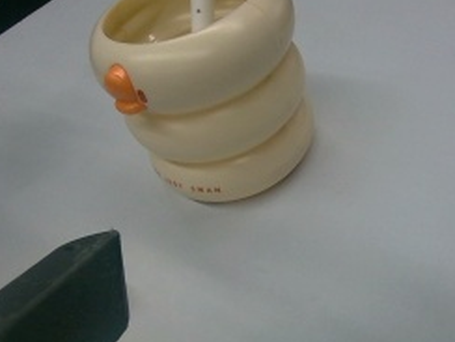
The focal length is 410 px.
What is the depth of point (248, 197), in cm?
23.9
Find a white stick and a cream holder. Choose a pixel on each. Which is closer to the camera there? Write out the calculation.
White stick: at (202, 14), depth ≈ 20.6 cm
Cream holder: at (206, 86), depth ≈ 17.2 cm
Compare the depths: 17.2 < 20.6
Closer: cream holder
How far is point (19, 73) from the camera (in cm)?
40.3
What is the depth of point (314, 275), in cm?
19.8
